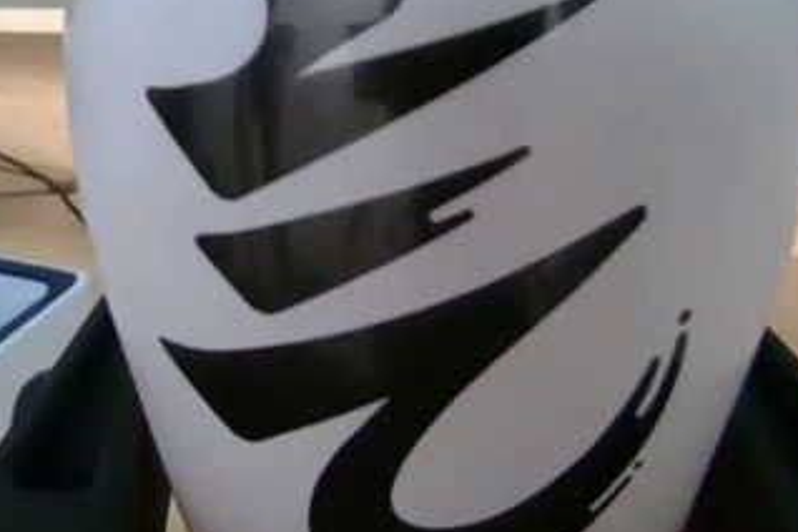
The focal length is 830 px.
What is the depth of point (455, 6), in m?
0.058
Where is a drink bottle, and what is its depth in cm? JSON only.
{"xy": [445, 96], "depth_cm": 6.0}
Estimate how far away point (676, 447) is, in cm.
7.9
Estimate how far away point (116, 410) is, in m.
0.093
